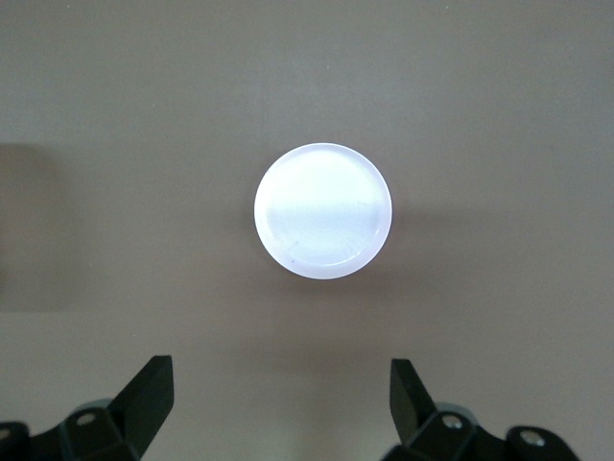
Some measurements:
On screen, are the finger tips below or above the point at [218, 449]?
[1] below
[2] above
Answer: 2
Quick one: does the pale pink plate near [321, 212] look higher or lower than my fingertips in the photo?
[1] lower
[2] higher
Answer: 2
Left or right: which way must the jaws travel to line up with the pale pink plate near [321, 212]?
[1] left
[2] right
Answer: 2
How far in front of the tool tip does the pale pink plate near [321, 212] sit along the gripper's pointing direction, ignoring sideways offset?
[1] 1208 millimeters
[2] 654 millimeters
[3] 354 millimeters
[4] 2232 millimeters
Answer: 3
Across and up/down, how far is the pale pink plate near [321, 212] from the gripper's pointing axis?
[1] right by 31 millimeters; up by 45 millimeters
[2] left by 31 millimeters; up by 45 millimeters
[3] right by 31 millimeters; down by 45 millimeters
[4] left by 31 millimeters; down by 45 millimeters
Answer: 1
